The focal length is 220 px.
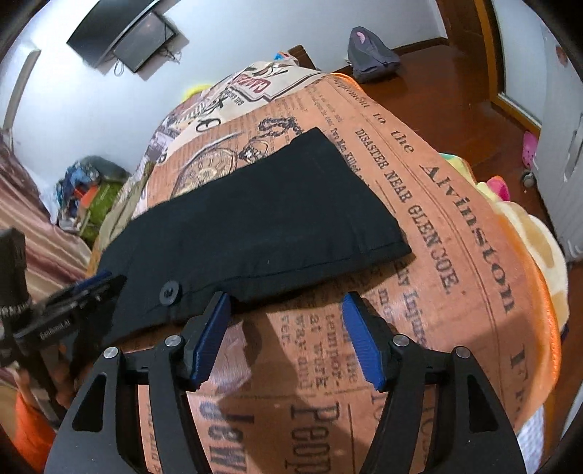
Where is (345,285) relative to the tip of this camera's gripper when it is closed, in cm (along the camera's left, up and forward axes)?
(-3.3, 1.2, -0.6)

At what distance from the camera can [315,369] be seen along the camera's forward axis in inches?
3.99

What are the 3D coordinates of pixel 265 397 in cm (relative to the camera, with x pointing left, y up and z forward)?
(1.1, -8.1, 9.7)

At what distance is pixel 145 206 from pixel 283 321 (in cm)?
38.6

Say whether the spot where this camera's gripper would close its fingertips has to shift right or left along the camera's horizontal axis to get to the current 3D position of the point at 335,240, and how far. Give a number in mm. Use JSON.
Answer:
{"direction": "right", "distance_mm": 27}

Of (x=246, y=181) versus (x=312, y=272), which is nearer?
(x=312, y=272)

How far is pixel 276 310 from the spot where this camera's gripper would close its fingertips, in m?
0.008

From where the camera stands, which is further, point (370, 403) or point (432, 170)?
point (432, 170)

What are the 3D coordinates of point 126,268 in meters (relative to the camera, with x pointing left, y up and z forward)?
(0.163, -0.027, 0.189)

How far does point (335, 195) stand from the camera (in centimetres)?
15.2

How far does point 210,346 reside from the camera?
81mm

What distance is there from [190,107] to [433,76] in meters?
1.388

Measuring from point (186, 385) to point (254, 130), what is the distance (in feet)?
1.097

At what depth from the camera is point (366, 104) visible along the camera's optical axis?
224 millimetres

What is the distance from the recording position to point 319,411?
0.282 ft

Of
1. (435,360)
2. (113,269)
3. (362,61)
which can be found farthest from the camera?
(362,61)

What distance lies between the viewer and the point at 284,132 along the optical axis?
270mm

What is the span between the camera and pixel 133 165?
1505 millimetres

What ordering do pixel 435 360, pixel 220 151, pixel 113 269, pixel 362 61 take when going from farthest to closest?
1. pixel 362 61
2. pixel 220 151
3. pixel 113 269
4. pixel 435 360

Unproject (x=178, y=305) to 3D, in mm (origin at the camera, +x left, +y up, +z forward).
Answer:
(67, -39, 126)

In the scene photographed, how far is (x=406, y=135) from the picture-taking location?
0.562 ft

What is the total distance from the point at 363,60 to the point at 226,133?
4.293 ft

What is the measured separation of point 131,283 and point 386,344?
20.1cm

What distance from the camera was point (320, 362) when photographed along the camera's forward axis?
10.3 centimetres

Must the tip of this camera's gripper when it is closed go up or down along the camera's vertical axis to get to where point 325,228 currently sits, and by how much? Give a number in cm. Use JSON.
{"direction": "up", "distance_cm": 4.5}

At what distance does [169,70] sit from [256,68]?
3.754 ft

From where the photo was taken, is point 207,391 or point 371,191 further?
point 371,191
